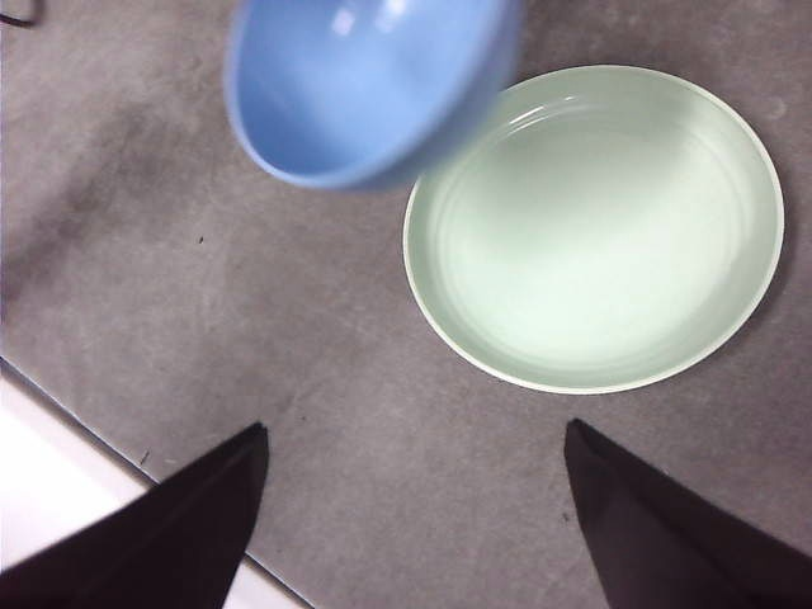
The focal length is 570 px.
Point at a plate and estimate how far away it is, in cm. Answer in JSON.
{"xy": [596, 229], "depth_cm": 33.4}
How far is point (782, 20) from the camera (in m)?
0.349
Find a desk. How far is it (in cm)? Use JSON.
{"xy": [51, 482], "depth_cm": 38.5}
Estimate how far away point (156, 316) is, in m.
0.410
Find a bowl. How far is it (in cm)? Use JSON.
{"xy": [362, 83], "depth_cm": 32.5}
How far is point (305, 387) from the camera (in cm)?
35.6
